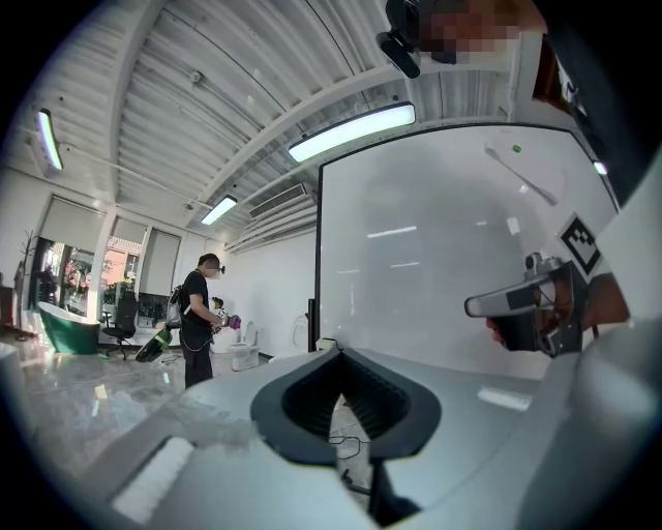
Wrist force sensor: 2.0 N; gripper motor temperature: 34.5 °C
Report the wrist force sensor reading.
The wrist force sensor reads 2.0 N.
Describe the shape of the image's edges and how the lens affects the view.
The view is a wide fisheye one, with dark rounded corners and curved lines.
Compute the depth of the spot at pixel (383, 277) in camera coordinates. Tell me briefly.
Depth: 41.3 cm.
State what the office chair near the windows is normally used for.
It is normally used for sitting on, such as at a desk.
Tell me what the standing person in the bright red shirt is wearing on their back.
The standing person's shirt is black, not bright red, and they are wearing a backpack.
